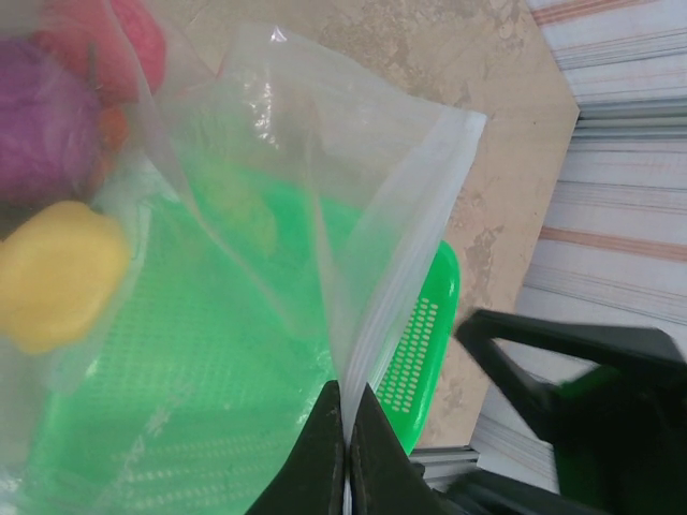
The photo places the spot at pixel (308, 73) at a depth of 39.1 centimeters.
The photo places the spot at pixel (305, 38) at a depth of 38.8 centimeters.
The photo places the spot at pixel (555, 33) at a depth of 70.7 centimeters.
